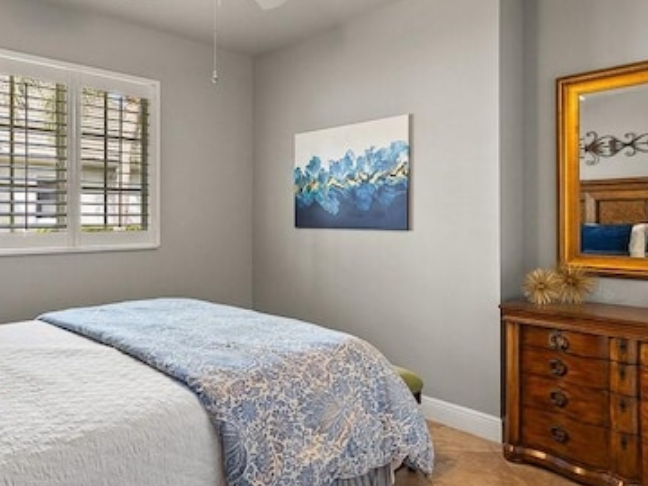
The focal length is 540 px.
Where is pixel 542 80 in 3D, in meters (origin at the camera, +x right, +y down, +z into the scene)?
(1.22, -0.93, 3.29)

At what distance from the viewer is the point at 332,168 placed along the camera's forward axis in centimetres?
390

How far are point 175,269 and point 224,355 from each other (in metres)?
2.28

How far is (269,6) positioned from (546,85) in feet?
5.51

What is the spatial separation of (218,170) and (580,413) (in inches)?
113

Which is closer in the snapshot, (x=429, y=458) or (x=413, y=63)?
(x=429, y=458)

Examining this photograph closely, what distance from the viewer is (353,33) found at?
3784 mm

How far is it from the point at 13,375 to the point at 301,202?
2755 mm

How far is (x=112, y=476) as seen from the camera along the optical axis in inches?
48.9

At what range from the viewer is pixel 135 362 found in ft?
5.82

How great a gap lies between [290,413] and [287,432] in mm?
61

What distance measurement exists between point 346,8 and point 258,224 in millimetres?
1793

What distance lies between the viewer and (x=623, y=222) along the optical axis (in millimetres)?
3056

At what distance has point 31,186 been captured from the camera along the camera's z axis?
122 inches

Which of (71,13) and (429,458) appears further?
(71,13)

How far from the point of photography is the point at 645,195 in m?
2.99

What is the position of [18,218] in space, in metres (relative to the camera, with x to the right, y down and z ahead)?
(-1.87, -0.15, 3.05)

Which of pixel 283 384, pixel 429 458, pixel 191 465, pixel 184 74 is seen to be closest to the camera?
pixel 191 465

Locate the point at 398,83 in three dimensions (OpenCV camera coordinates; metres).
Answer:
(0.46, -1.03, 3.56)

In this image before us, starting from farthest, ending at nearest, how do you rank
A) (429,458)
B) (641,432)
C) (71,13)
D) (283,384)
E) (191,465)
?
(71,13) > (641,432) > (429,458) > (283,384) > (191,465)

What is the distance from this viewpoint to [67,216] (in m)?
3.29

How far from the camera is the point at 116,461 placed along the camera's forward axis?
126 cm

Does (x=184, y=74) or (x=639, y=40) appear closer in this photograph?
(x=639, y=40)
